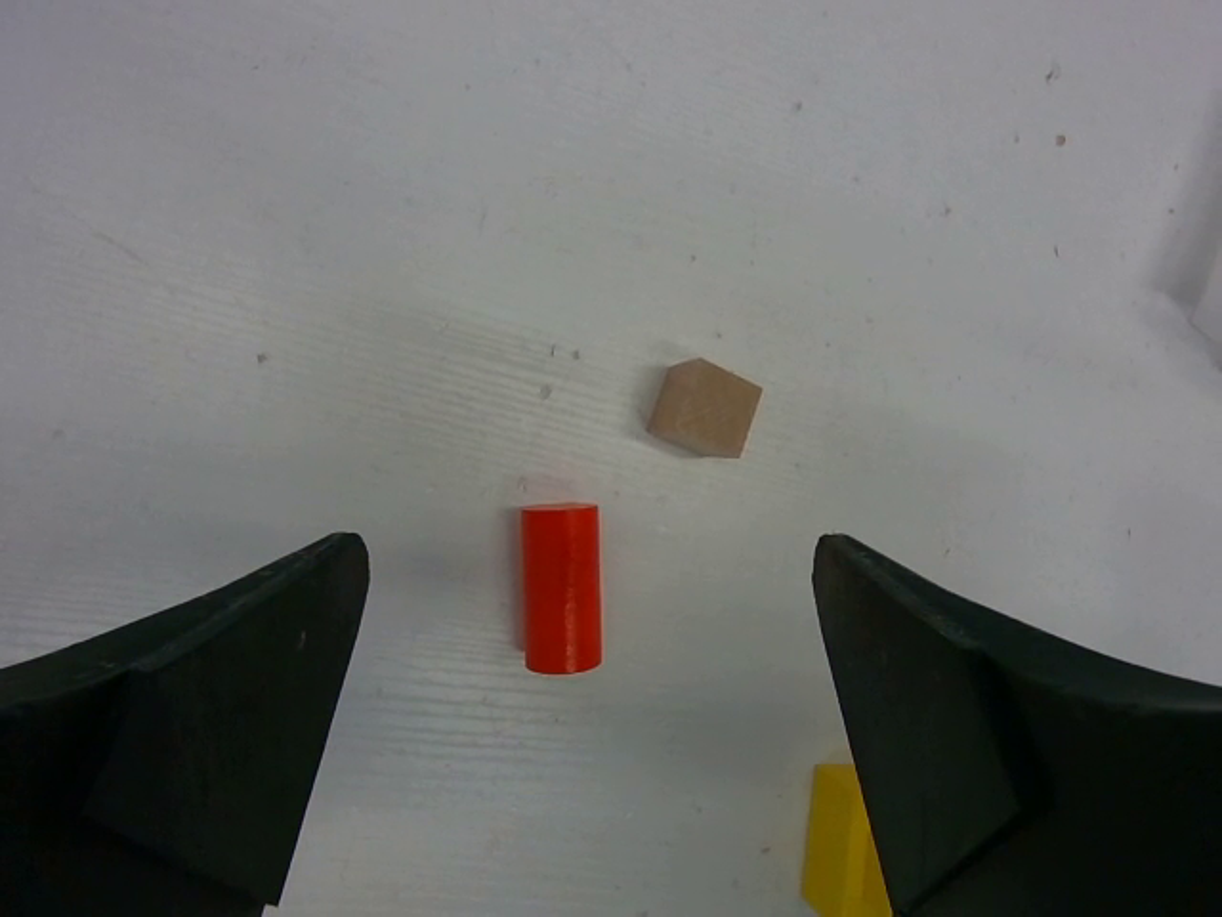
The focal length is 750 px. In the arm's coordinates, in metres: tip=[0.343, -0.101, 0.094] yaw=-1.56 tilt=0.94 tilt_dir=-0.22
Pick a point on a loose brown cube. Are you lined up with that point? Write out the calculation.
Loose brown cube: at (705, 407)
Spot straight below the gripper: (503, 558)
Error right in the image: about 0.059 m
Error up in the image: about 0.047 m
Image right, in the arm's axes = (cos(yaw), sin(yaw)) = (cos(-1.56), sin(-1.56)) = (0.011, -1.000)
Image up, in the arm's axes = (-sin(yaw), cos(yaw)) = (1.000, 0.011)
Move = error right * image right + error up * image up = 0.059 * (0.011, -1.000) + 0.047 * (1.000, 0.011) = (0.048, -0.058) m
Goal = tip + move = (0.343, -0.101) + (0.048, -0.058) = (0.391, -0.159) m
Distance to move = sqrt(0.048^2 + (-0.058)^2) = 0.075 m
Lined up (within 0.02 m)? 0.075 >= 0.02, so no
